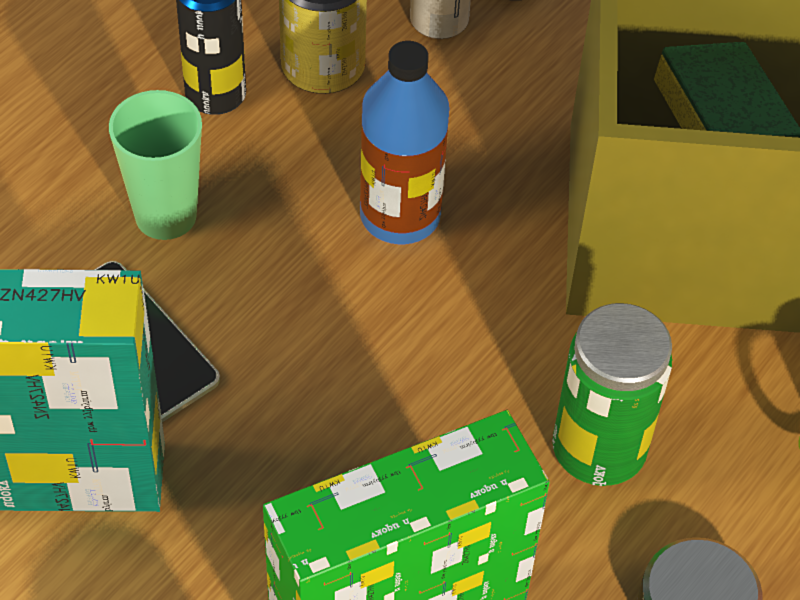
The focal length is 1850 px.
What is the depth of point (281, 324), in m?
1.47
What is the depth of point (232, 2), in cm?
148.8
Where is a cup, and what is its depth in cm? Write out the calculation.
Position in the image: (160, 179)
Edge pixels: (119, 165), (199, 165)
Size in pixels = 199 - 119 = 80 px
Real size ~ 6.2 cm
Depth = focal length * real size / size in pixels = 1850 * 6.2 / 80 = 143.4 cm
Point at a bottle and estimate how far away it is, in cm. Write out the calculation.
Position in the image: (403, 149)
Edge pixels: (361, 141), (446, 143)
Size in pixels = sqrt((446 - 361)**2 + (143 - 141)**2) = 85 px
Real size ~ 6.6 cm
Depth = focal length * real size / size in pixels = 1850 * 6.6 / 85 = 143.6 cm
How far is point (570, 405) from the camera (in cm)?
132.8
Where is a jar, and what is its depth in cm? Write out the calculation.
Position in the image: (612, 393)
Edge pixels: (563, 381), (660, 407)
Size in pixels = sqrt((660 - 563)**2 + (407 - 381)**2) = 100 px
Real size ~ 7.1 cm
Depth = focal length * real size / size in pixels = 1850 * 7.1 / 100 = 131.3 cm
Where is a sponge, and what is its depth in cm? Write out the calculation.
Position in the image: (722, 91)
Edge pixels: (655, 81), (775, 90)
Size in pixels = sqrt((775 - 655)**2 + (90 - 81)**2) = 120 px
Real size ~ 9.4 cm
Depth = focal length * real size / size in pixels = 1850 * 9.4 / 120 = 144.9 cm
